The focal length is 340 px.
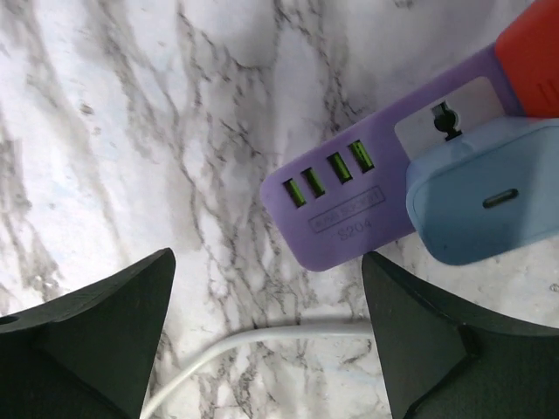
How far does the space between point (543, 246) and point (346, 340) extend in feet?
0.352

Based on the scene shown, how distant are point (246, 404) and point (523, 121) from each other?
0.740ft

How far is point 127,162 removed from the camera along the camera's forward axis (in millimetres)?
201

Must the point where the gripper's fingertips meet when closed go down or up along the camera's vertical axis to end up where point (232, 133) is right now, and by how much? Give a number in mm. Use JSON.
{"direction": "up", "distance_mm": 60}

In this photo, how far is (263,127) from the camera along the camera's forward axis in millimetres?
171

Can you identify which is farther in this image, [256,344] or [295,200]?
[256,344]

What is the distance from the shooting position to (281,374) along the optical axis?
21.4 cm

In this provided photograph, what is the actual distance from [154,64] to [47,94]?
0.079 meters

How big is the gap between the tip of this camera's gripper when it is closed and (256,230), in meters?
0.042

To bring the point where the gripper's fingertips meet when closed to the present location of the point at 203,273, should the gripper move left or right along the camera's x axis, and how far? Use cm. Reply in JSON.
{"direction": "left", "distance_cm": 4.1}

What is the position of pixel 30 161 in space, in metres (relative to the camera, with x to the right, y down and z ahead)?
(-0.167, -0.034, 0.223)

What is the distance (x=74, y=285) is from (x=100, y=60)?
15.6cm

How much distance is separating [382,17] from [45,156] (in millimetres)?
213

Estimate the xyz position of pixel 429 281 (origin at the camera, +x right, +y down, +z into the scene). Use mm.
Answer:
(73, 34, 170)

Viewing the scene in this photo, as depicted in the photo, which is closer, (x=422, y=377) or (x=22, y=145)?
(x=422, y=377)

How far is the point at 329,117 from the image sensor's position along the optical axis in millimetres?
161

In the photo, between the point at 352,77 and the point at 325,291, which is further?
the point at 325,291

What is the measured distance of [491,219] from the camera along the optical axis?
3.71 inches

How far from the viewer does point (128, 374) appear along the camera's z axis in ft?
0.343

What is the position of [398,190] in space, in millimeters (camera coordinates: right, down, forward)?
(44, -9, 128)

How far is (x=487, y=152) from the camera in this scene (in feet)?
0.293

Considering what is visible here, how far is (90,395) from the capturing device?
0.084 meters

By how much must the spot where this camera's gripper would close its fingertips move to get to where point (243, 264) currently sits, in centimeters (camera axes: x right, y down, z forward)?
(-1.6, 1.0, 4.9)

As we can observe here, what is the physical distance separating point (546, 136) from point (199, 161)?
0.498 feet

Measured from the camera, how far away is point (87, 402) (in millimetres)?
83

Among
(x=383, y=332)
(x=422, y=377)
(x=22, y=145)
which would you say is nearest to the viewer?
(x=422, y=377)

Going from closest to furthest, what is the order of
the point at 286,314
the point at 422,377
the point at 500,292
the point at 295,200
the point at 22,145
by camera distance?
the point at 422,377 < the point at 295,200 < the point at 500,292 < the point at 286,314 < the point at 22,145
